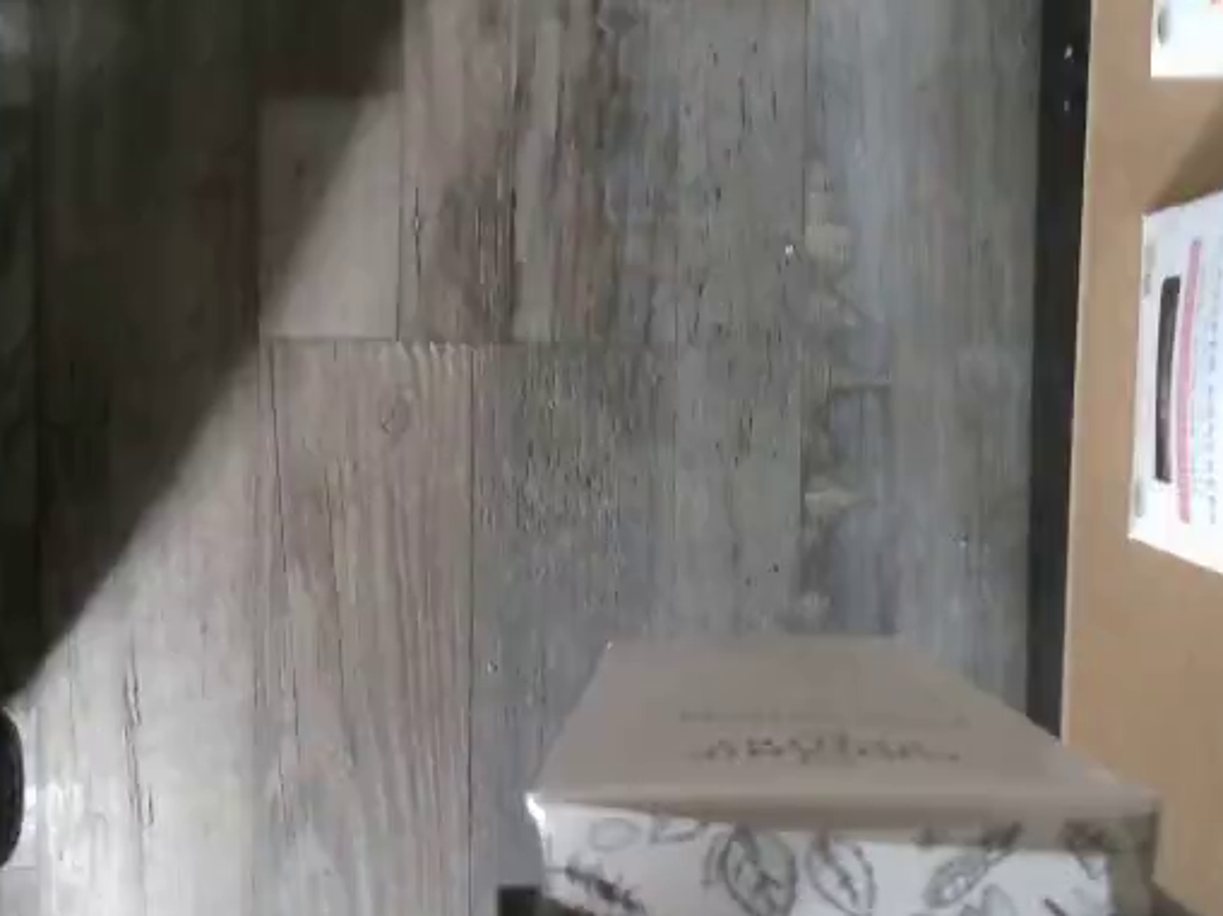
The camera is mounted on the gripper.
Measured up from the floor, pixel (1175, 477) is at 12.2 cm.
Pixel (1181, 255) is 12.0 cm above the floor.
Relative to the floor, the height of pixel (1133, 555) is 6.8 cm.
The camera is 62.7 cm above the floor.
